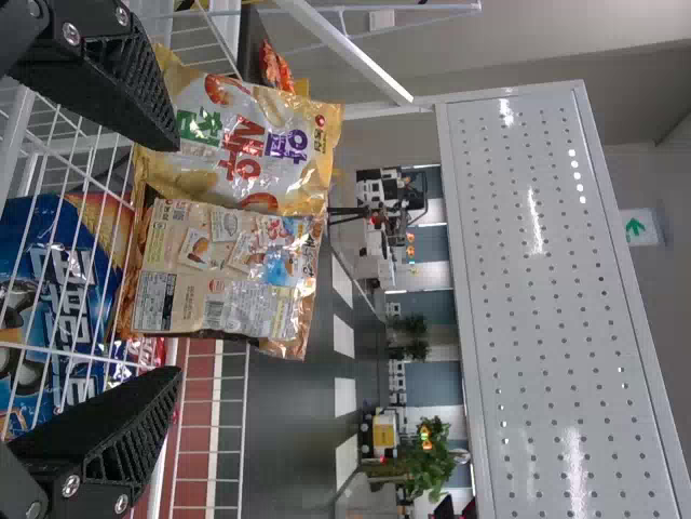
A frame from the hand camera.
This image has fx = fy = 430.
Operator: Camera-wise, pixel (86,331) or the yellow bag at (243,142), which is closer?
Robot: Pixel (86,331).
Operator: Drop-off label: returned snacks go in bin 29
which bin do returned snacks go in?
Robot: Returned snacks go in bin 29.
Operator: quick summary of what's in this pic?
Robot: A sideways view past two black gripper fingers of snack bags on a white wire rack, with a perforated white panel and an indoor space with plants behind.
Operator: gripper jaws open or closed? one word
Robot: Open
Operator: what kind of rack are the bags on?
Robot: White wire rack
